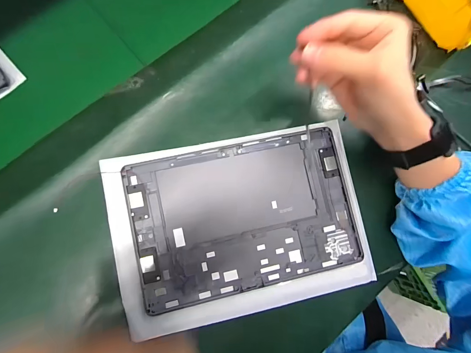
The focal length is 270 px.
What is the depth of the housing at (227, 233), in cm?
32.2
